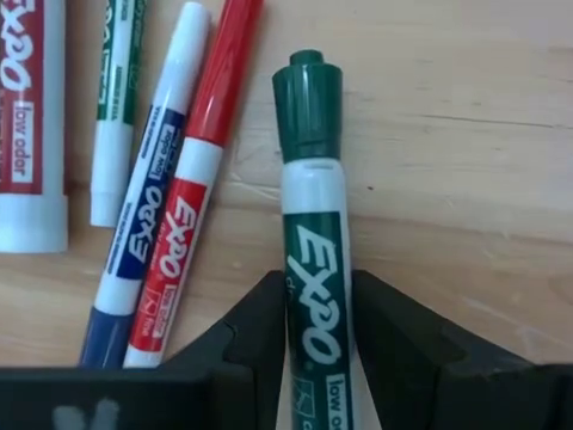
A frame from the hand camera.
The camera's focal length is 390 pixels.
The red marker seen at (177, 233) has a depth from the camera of 10.5 cm.
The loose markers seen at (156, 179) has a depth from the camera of 10.6 cm.
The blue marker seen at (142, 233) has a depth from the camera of 10.6 cm.
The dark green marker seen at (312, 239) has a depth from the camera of 9.5 cm.
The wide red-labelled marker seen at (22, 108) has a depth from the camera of 10.3 cm.
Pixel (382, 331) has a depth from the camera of 8.1 cm.
